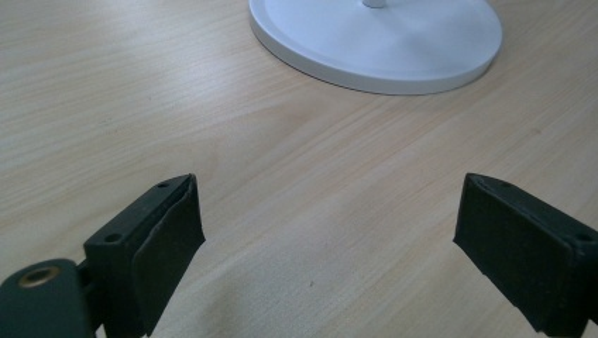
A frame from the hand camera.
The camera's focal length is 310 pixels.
The point at (x=429, y=21) — depth in inches? Answer in a sentence. -> I'd say 10in.
I want to know how far the point at (x=227, y=75) is from the point at (x=405, y=27). I need it in inches. Tell me briefly. -> About 6in, straight-line.
What's the range from the camera to the point at (x=233, y=134) in inches? Answer in a sentence. -> That's 7in.
